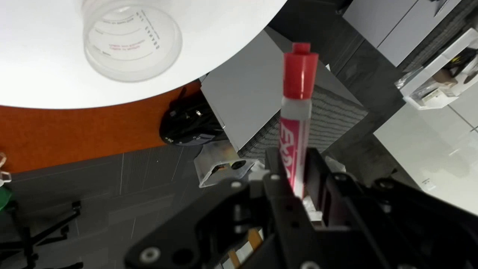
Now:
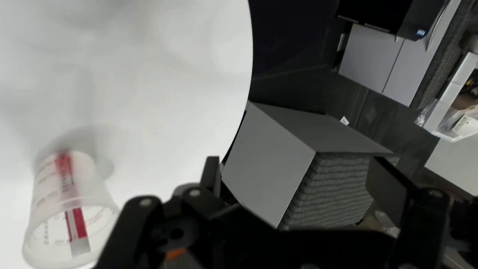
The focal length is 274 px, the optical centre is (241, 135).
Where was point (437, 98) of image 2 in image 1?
[423, 66]
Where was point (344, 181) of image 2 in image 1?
[317, 119]
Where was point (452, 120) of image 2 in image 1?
[425, 90]
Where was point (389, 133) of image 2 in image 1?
[358, 95]
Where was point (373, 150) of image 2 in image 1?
[350, 98]
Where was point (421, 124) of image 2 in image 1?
[400, 86]
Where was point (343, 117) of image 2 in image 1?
[328, 64]
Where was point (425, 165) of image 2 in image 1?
[374, 132]
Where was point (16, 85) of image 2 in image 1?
out of view
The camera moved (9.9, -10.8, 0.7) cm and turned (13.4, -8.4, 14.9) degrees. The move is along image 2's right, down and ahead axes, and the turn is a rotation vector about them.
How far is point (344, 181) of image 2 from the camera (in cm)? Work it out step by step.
Match in image 1: (317, 119)
Lens distortion: small
Corrected for the turn = (317, 119) rotated by (-13.4, 8.4, -14.9) degrees = (364, 158)
Disparity in y = 158 − 181 = -23 px
Pixels from centre = 158 − 135 = 23 px
Depth = (focal length × move down − pixels from centre × move ahead) ÷ disparity = (274 × (-10.8) − 23 × 0.7) ÷ (-23) = (-2959.2 − 16.1) ÷ (-23) = -2975.3 ÷ (-23) = 129.4 cm
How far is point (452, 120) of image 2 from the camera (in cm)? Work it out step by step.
Match in image 1: (425, 90)
Lens distortion: small
Corrected for the turn = (425, 90) rotated by (-13.4, 8.4, -14.9) degrees = (470, 98)
Disparity in y = 98 − 120 = -22 px
Pixels from centre = 98 − 135 = -37 px
Depth = (focal length × move down − pixels from centre × move ahead) ÷ disparity = (274 × (-10.8) − (-37) × 0.7) ÷ (-22) = (-2959.2 − (-25.9)) ÷ (-22) = -2933.3 ÷ (-22) = 133.3 cm
